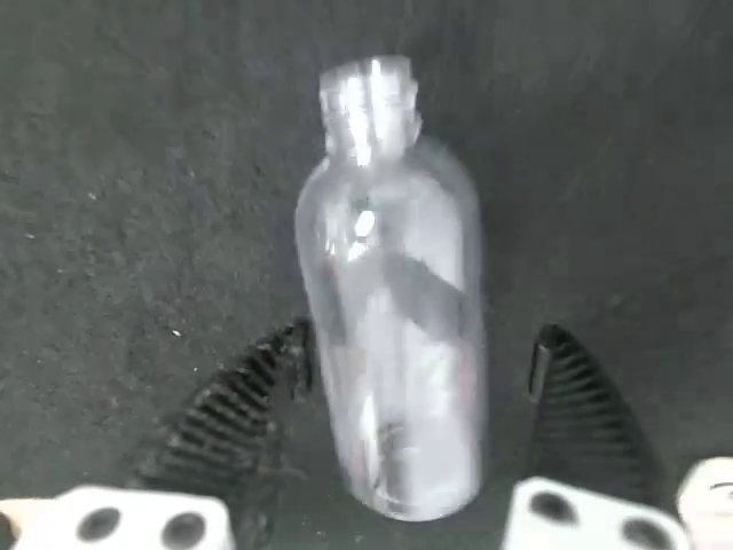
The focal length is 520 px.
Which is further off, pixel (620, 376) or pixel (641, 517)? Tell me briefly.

Pixel (620, 376) is further.

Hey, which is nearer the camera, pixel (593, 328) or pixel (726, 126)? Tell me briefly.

Going with pixel (726, 126).

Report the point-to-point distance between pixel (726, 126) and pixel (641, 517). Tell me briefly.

I'd say 104 millimeters.

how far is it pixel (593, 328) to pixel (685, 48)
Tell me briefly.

My estimate is 77 millimeters.

